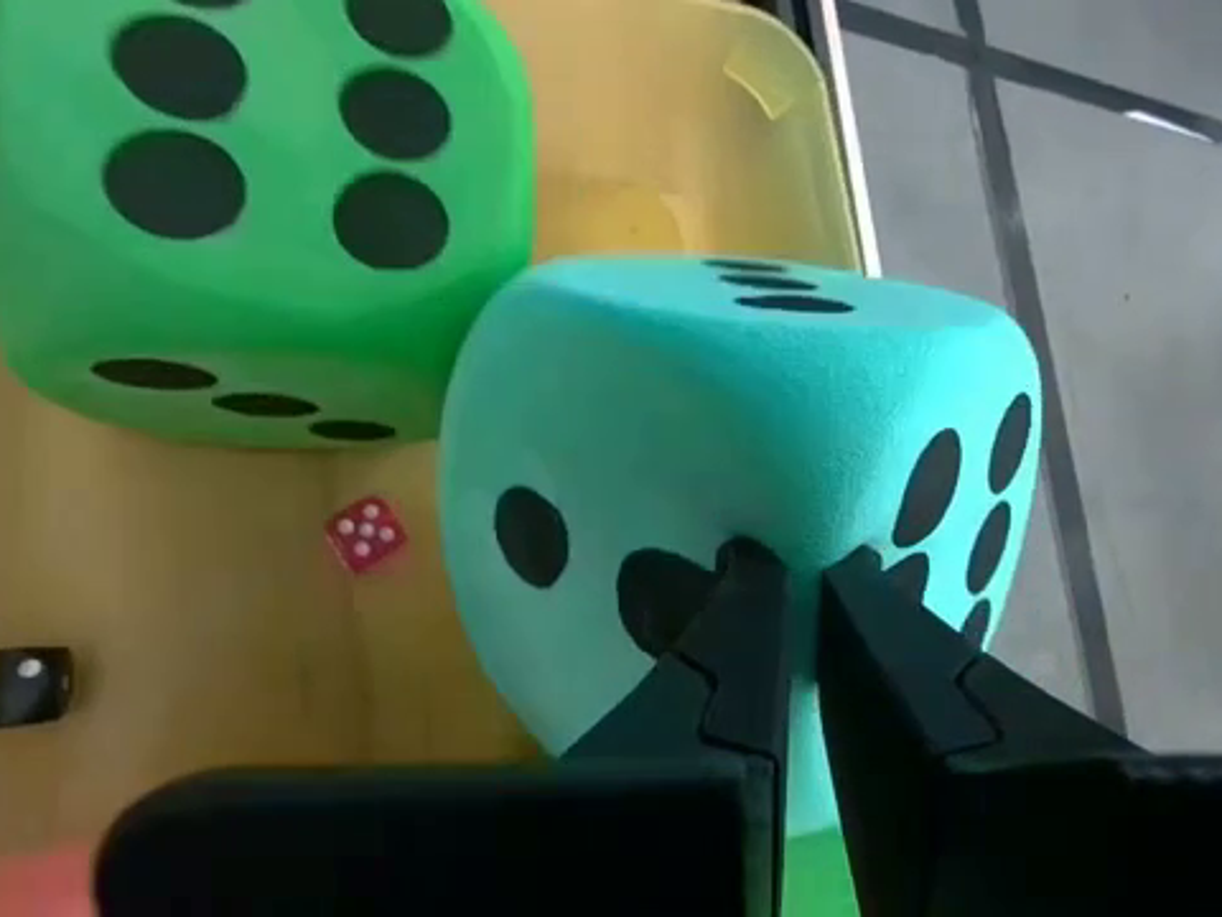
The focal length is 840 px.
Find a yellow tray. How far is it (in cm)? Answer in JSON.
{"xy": [126, 548], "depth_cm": 17.0}
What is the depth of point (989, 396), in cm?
11.7
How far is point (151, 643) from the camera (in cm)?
16.8
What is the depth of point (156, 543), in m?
0.172
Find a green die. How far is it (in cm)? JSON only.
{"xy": [245, 174], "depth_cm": 11.7}
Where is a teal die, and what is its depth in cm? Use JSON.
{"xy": [698, 403], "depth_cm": 10.1}
